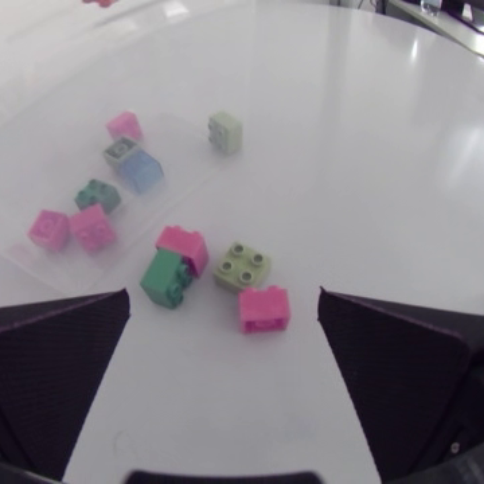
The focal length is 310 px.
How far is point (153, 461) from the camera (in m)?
0.151
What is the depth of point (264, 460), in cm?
14.8
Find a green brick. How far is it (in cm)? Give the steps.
Location: (242, 269)
Edge pixels: (231, 291), (252, 249)
Apparent size = sqrt((252 - 231)^2 + (291 - 249)^2) = 47 px
Physical size: about 3.4 cm
Distance = focal length * physical size / apparent size = 310 * 3.4 / 47 = 22.4 cm
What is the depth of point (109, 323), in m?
0.088
